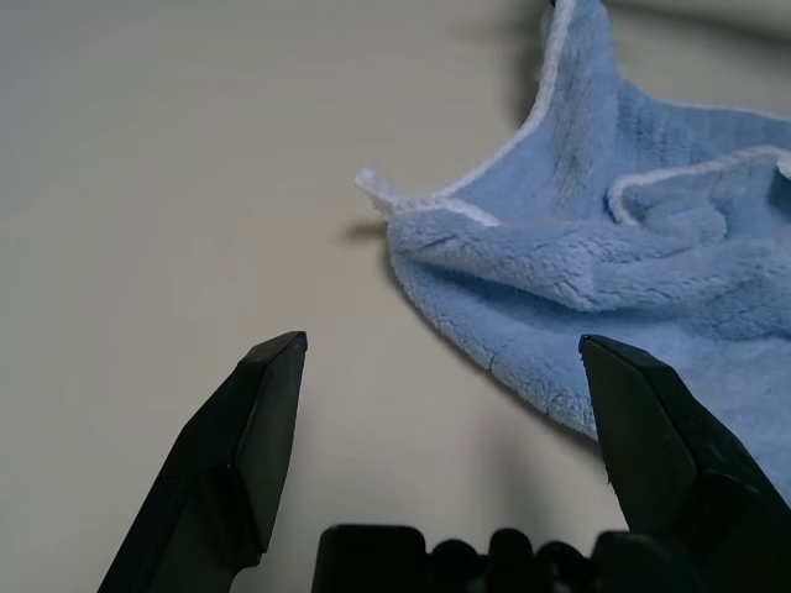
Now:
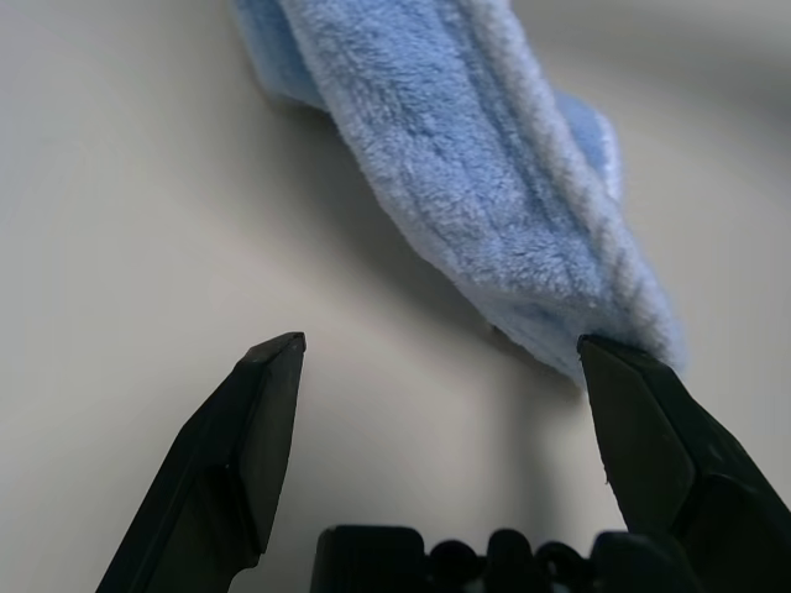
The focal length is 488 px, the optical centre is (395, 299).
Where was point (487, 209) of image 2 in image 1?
moved
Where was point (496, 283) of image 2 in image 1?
moved
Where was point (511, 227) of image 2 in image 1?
moved
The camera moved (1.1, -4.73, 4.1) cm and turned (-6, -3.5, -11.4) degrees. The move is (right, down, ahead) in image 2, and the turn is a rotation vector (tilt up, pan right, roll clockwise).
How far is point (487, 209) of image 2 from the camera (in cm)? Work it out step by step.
Same point in image 1: it moved, so can't triangulate
Depth: about 11.6 cm
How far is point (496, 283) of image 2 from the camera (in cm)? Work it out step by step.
Same point in image 1: it moved, so can't triangulate
Depth: about 12.3 cm
